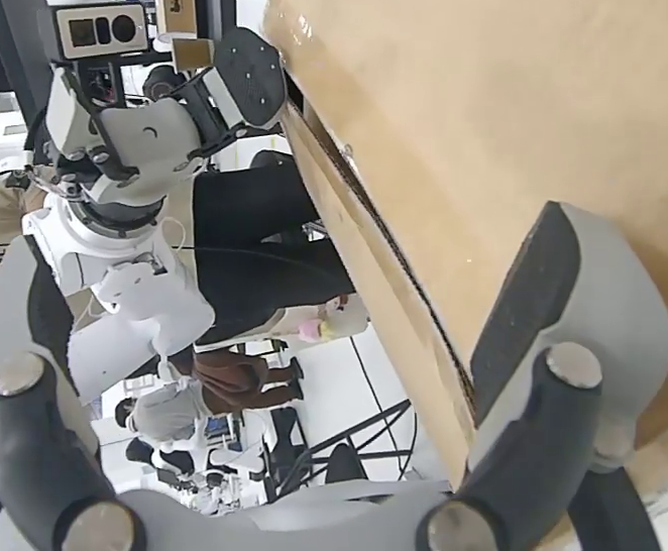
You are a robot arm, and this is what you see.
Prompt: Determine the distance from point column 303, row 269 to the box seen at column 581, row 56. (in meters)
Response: 0.889

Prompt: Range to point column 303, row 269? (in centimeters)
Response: 98.1

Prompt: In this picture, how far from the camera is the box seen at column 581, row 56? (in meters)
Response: 0.101

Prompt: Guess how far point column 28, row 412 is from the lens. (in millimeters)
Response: 71

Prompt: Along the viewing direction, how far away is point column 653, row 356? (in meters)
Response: 0.080

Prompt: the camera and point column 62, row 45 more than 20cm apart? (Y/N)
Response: Y

